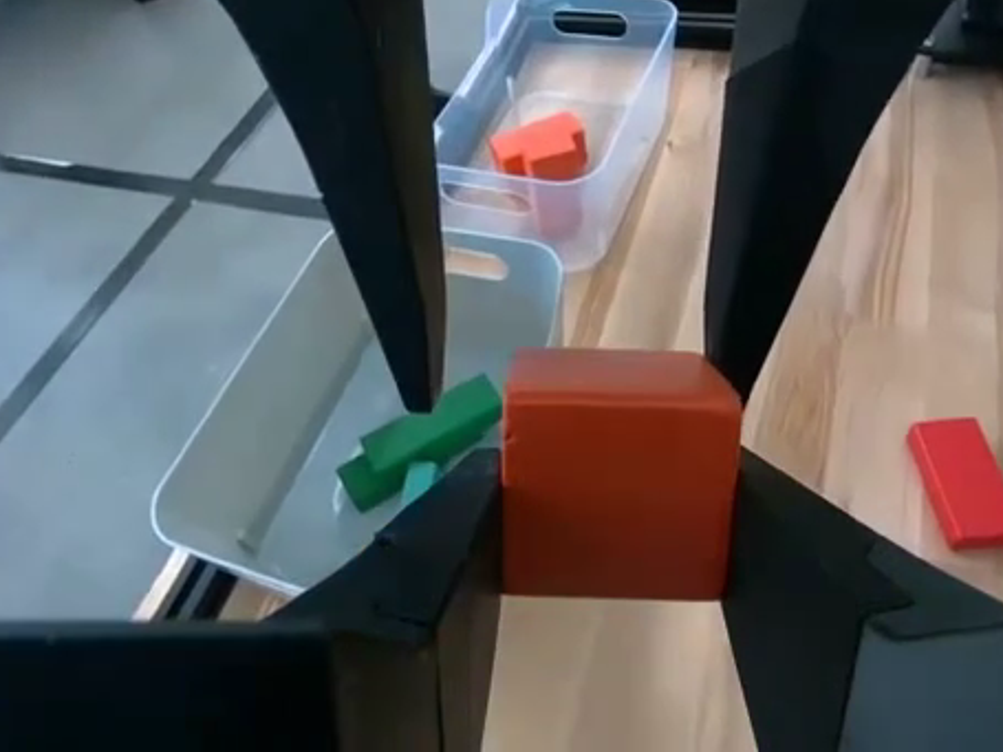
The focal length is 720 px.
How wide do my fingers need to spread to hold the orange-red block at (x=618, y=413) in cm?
About 3.0 cm.
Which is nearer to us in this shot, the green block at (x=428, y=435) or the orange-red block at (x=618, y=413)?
The orange-red block.
